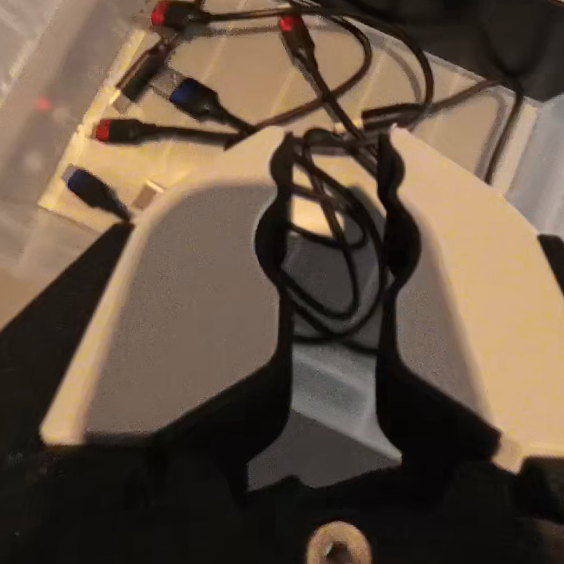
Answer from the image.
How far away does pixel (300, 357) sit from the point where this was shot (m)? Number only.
0.194
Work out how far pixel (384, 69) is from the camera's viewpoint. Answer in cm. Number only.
23.3
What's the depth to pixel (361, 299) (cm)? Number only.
23.8
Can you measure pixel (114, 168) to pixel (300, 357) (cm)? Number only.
12.0
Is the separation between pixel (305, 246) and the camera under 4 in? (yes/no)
no
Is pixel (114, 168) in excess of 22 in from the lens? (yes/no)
no
